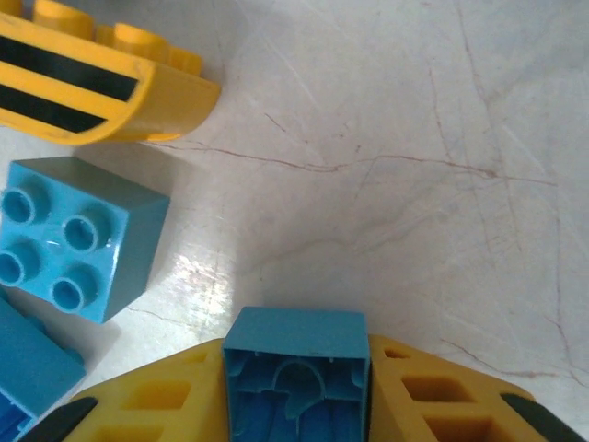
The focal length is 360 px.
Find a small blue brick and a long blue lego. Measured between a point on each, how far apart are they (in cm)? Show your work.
Small blue brick: pixel (80, 232), depth ≈ 8.3 cm
Long blue lego: pixel (40, 372), depth ≈ 10.2 cm
Difference across the image ≈ 4.6 cm
Depth difference = 10.2 − 8.3 = 1.9 cm
Straight-line distance = √(difference across the image² + depth difference²) = √(4.6² + 1.9²) = 5.0 cm
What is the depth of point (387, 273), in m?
0.093
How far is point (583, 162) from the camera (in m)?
0.080
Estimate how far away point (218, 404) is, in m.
0.074
